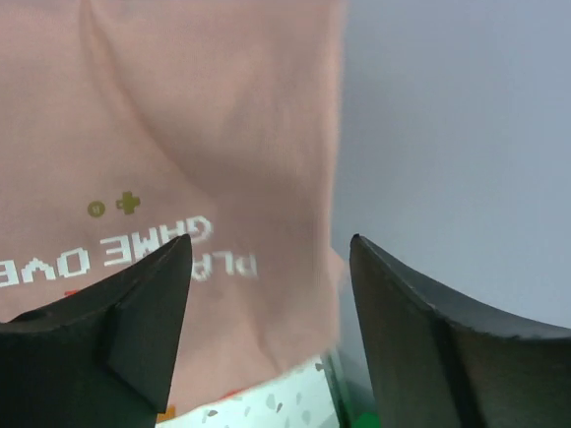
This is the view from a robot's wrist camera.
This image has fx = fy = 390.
How far must I translate sideways so my jaws align with the cloth @ (114,132)? In millimeters, please.
Close to 89 mm to the left.
How far forward is the cloth @ (114,132), measured from the fingertips along where the gripper points? In millimeters, please.
Around 88 mm forward.
